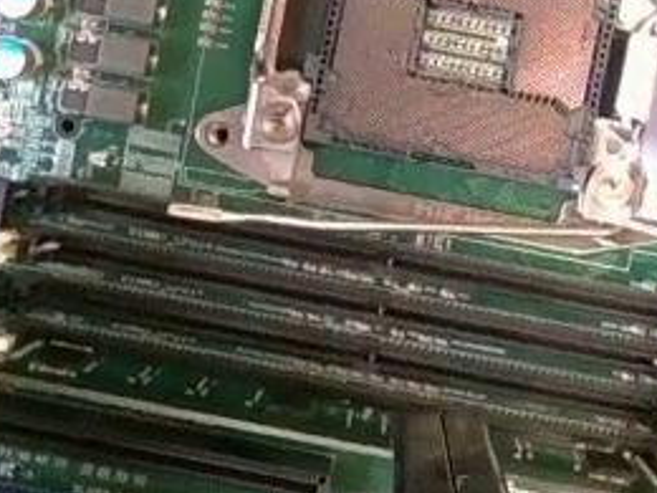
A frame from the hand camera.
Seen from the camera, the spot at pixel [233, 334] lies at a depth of 212 mm.
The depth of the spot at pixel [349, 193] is 209 mm.
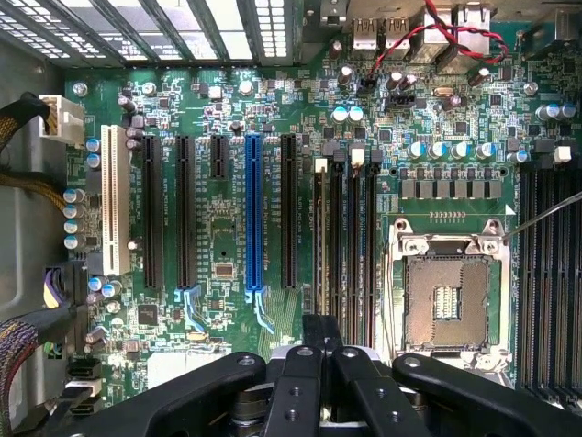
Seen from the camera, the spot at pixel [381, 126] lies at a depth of 218 mm.
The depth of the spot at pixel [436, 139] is 218 mm.
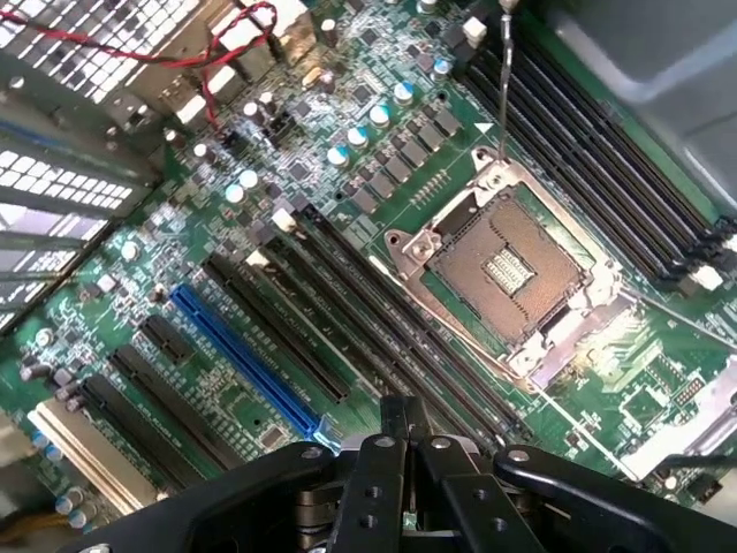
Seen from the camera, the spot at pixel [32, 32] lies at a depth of 132 mm.
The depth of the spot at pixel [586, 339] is 206 mm.
